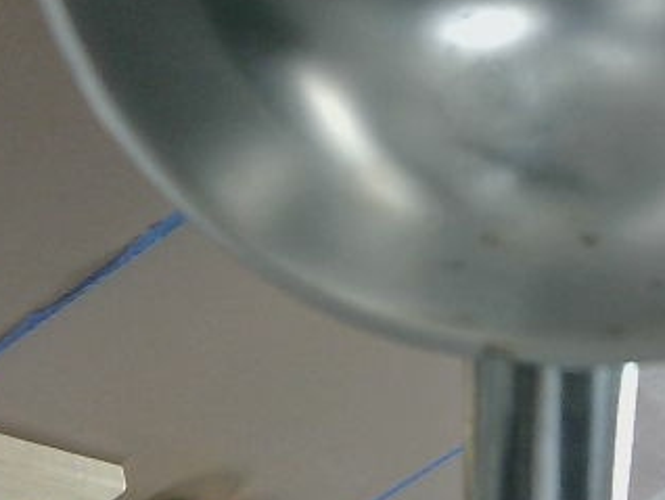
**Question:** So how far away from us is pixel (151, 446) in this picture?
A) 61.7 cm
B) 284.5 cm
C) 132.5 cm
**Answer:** A

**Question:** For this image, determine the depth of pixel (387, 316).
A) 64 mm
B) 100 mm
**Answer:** B

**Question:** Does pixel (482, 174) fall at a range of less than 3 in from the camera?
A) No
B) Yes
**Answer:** A

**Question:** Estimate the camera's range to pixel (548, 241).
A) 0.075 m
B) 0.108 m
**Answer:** B

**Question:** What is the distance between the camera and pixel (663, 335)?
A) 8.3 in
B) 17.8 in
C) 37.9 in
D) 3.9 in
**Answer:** D

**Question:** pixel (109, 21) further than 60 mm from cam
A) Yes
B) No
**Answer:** A

